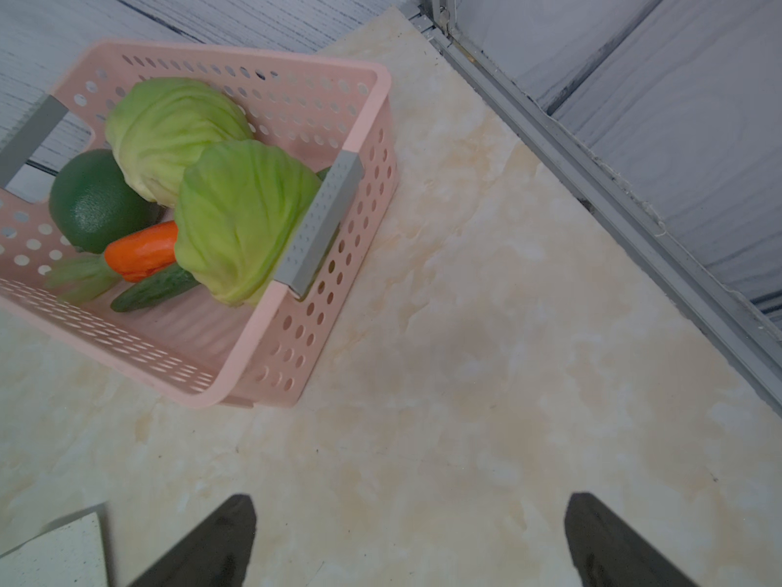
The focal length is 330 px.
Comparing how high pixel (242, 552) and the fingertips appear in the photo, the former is lower.
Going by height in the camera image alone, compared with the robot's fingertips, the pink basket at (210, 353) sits higher.
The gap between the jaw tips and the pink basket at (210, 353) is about 8.3 inches.
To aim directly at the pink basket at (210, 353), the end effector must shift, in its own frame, down.
